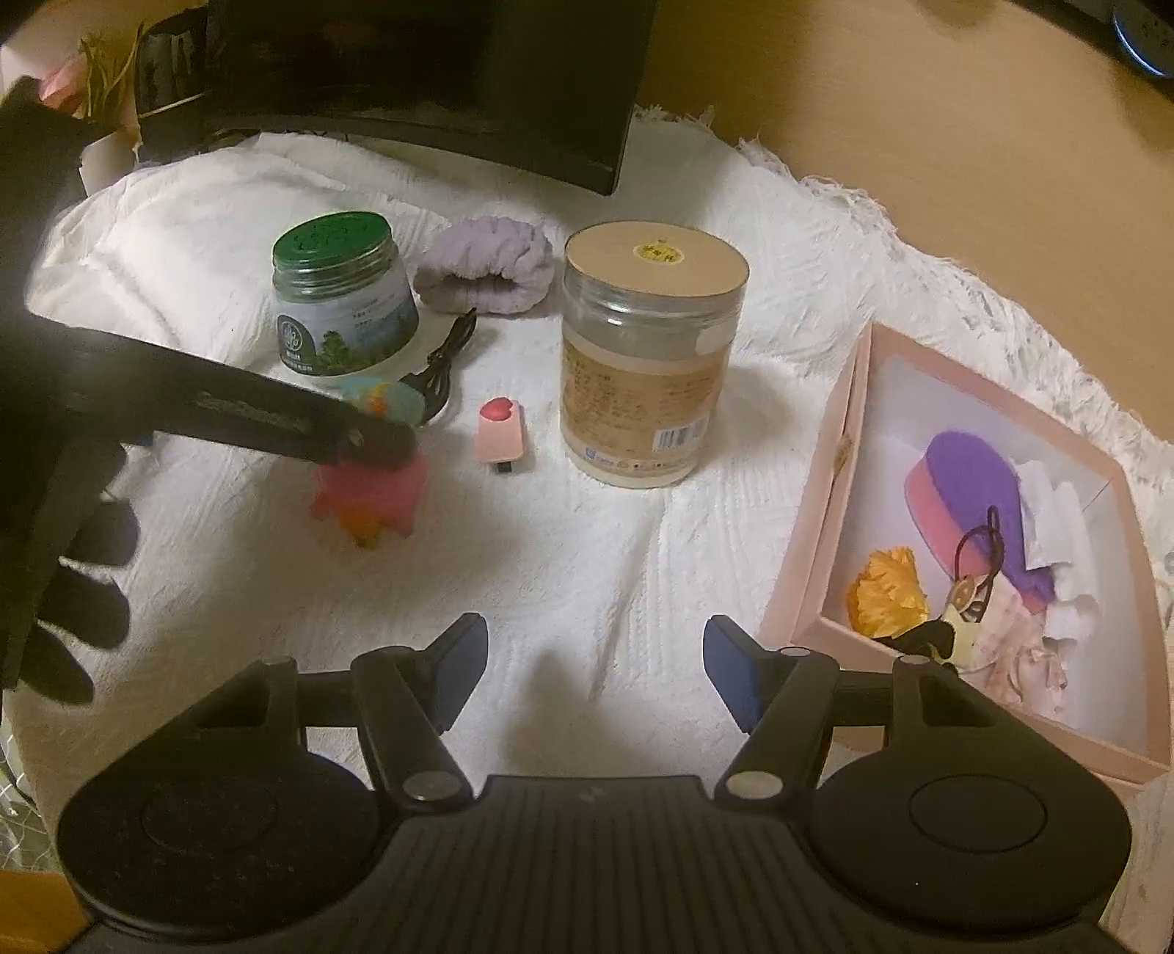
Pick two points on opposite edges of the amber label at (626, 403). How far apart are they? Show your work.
Real size: about 6.4 cm
Endpoints: (562, 397), (710, 413)
Size in pixels = sqrt((710 - 562)^2 + (413 - 397)^2) = 149 px
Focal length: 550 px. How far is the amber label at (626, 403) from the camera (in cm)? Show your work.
Distance = focal length * real size / size in pixels = 550 * 6.4 / 149 = 23.6 cm
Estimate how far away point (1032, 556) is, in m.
0.200
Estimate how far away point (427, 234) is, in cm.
33.4
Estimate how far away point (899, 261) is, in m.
0.283
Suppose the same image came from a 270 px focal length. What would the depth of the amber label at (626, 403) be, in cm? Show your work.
Distance = focal length * real size / size in pixels = 270 * 6.4 / 149 = 11.6 cm
